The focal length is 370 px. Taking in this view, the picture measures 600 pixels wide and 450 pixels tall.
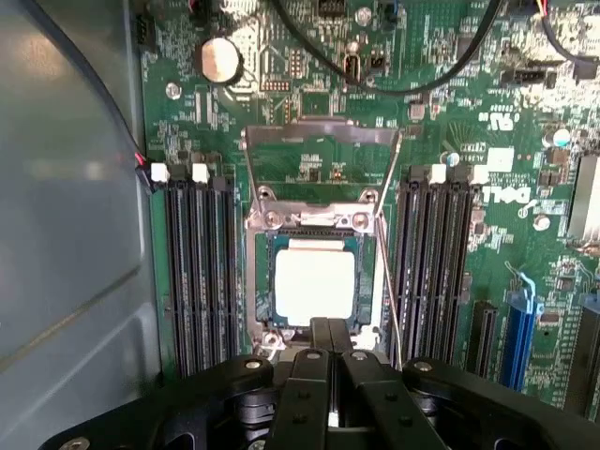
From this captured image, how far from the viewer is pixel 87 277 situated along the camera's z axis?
0.494 ft

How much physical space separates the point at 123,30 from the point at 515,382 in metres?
0.274

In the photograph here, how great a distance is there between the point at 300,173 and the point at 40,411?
145 millimetres

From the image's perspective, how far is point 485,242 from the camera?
0.200 meters

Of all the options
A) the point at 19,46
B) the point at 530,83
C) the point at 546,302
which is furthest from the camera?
the point at 546,302

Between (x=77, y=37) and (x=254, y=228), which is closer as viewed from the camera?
(x=77, y=37)

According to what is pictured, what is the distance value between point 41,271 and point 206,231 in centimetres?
8.6

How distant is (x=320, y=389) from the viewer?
0.296 ft

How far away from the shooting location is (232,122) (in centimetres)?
19.0

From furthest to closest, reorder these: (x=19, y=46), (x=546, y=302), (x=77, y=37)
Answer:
(x=546, y=302)
(x=77, y=37)
(x=19, y=46)

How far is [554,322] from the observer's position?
209 millimetres

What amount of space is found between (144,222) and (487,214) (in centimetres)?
18.4

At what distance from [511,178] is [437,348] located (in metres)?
0.102

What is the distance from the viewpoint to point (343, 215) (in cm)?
19.4

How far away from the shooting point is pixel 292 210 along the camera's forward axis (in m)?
0.188

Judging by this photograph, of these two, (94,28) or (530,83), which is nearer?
(94,28)

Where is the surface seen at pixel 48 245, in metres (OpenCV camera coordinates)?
(-0.087, 0.006, 0.127)

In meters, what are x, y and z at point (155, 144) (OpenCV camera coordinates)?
(-0.076, -0.045, 0.194)

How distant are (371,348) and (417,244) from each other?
0.215 feet

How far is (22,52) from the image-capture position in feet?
0.367

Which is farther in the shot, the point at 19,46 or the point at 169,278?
the point at 169,278

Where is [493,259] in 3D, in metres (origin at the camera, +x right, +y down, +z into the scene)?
(0.107, 0.016, 0.202)

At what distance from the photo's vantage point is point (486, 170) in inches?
6.84
